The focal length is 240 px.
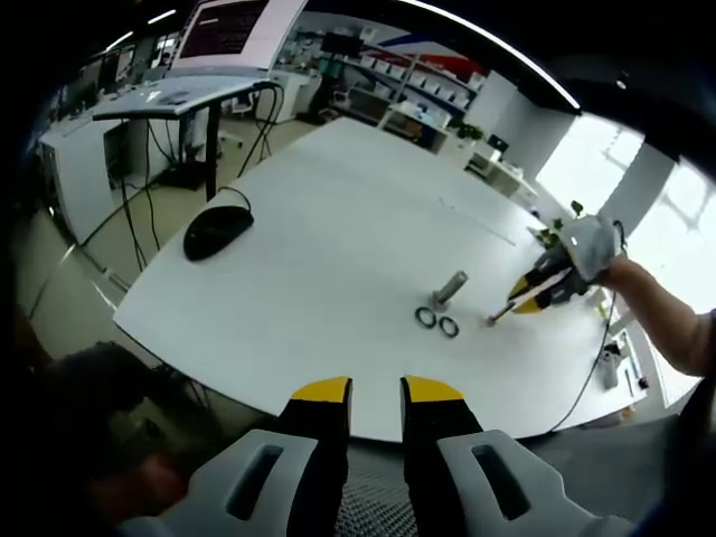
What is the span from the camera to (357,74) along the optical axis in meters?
3.809

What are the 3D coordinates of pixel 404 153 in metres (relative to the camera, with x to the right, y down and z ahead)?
(0.126, -0.465, 0.848)

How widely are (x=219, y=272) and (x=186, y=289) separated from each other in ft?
0.159

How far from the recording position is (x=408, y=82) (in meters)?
3.795

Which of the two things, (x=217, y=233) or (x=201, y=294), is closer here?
(x=201, y=294)

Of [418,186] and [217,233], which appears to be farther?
[418,186]

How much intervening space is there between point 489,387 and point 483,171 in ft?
15.064

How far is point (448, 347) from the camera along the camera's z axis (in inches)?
11.70

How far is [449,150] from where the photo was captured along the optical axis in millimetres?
2652

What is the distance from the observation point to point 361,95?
3.974 m

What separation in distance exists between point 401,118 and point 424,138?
0.667 m

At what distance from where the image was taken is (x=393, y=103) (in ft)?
13.400

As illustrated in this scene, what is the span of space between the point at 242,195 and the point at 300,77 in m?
3.597

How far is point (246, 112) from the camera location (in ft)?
8.757

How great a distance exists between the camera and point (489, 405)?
253 millimetres

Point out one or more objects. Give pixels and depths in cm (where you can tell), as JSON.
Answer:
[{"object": "white worktop", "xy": [324, 225], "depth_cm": 36.7}, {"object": "monitor", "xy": [236, 27]}, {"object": "threaded stud", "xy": [451, 289], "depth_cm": 31.2}, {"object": "black computer mouse", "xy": [218, 232], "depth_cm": 24.7}]

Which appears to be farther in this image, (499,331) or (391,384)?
(499,331)

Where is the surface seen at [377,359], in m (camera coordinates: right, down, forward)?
(0.006, 0.098, 0.250)
